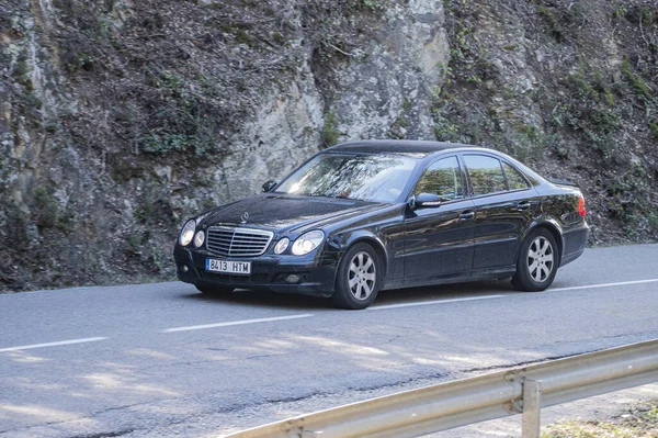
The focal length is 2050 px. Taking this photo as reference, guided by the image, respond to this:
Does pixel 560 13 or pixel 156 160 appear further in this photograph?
pixel 560 13

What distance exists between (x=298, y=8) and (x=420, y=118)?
313cm

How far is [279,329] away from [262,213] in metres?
3.29

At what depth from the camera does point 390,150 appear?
2341cm

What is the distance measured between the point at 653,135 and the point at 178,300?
2554 centimetres

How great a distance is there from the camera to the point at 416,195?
21962 millimetres

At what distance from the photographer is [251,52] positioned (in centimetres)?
3307

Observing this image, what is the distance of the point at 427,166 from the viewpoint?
74.4ft

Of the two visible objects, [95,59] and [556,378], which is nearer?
[556,378]

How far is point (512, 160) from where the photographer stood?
2519 cm

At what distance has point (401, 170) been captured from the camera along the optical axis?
2253 cm

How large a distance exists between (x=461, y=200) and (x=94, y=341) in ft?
24.6

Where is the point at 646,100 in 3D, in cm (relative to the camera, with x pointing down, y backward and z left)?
(-267, -4623, -717)

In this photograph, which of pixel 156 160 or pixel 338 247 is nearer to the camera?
pixel 338 247

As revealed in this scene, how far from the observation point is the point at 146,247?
2670 cm

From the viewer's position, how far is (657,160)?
4380cm

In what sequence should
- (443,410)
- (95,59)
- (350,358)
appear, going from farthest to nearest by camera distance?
(95,59)
(350,358)
(443,410)

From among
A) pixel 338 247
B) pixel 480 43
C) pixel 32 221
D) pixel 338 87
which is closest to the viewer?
pixel 338 247

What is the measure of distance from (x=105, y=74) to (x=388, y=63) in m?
8.96

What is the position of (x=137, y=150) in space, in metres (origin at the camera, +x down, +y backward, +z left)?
(-0.94, -28.32, 2.65)

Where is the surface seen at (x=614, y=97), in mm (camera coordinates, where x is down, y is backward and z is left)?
(-2715, -45646, -6371)

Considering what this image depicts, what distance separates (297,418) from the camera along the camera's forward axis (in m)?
8.02

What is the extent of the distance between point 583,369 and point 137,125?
18509 millimetres
